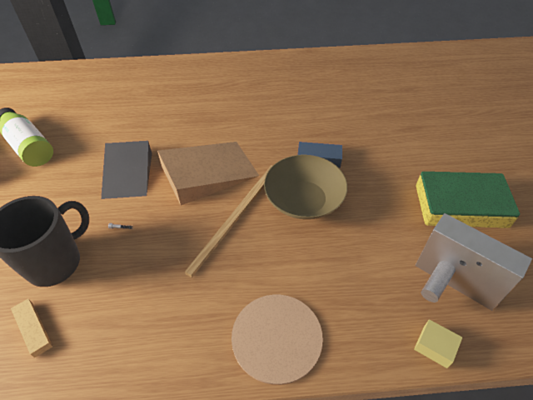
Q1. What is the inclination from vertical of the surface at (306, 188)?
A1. 90°

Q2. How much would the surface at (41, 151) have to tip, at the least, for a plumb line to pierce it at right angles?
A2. 90°

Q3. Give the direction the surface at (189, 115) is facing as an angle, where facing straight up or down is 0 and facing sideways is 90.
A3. 0°

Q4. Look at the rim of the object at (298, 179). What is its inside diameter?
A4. 111 mm

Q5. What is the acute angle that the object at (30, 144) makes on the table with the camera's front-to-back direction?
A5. 42°

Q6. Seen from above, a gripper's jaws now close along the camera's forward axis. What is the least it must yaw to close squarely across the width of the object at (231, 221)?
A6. 59°

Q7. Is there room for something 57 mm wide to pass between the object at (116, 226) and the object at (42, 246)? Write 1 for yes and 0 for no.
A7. 0

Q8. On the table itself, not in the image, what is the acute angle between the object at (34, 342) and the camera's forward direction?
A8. 37°

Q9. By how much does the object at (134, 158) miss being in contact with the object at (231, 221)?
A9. 126 mm

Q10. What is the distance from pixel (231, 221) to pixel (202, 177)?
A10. 79 mm

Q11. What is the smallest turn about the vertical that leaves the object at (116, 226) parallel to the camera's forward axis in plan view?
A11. 84°

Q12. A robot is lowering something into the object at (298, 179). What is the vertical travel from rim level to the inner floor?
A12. 28 mm

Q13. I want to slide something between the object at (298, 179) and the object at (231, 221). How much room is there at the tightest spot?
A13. 19 mm

